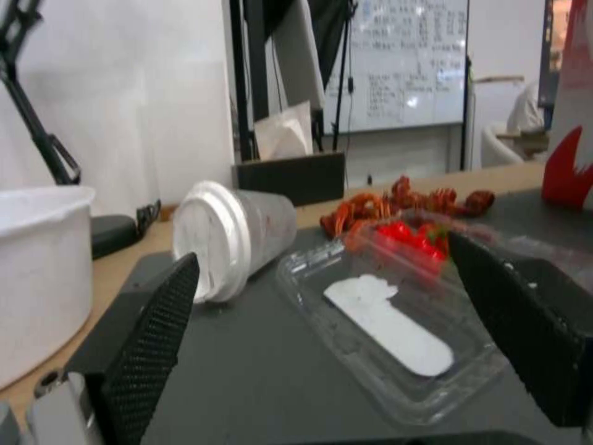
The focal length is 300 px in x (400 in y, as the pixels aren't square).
Less than 40 mm from the camera: is that where the spot at pixel 158,350 is? -> no
need distance the spot at pixel 493,74 to the spot at pixel 113,115
(in mm) Just the number. -> 3309
please estimate depth for the spot at pixel 301,201
(in mm) Just the number. -> 646
